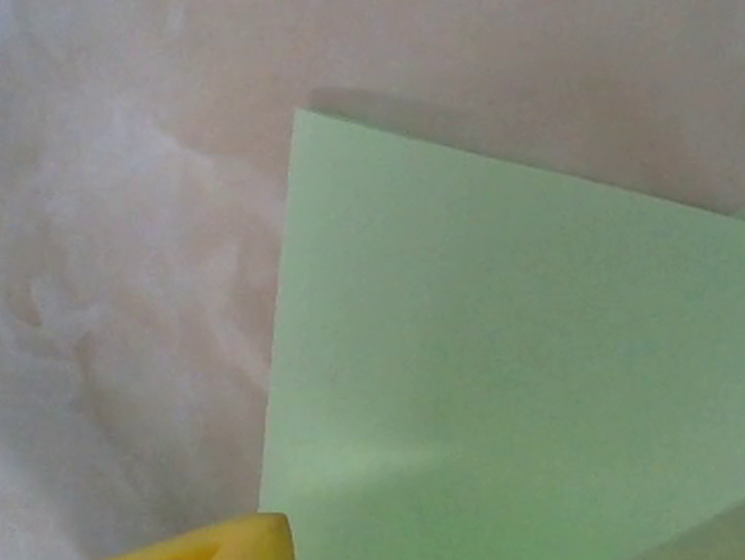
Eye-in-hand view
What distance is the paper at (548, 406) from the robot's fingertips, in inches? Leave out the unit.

0.8

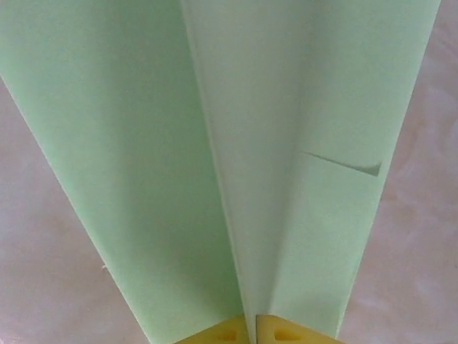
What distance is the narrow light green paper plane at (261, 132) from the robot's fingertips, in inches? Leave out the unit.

1.9

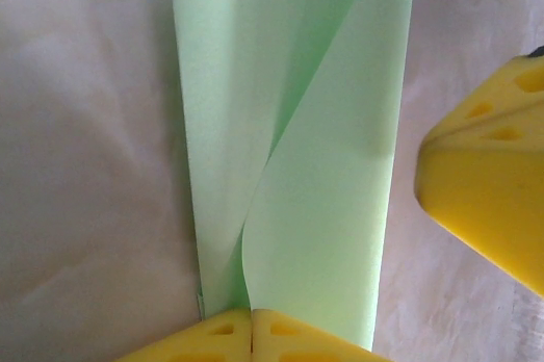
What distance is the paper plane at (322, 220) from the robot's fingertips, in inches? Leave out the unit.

1.2

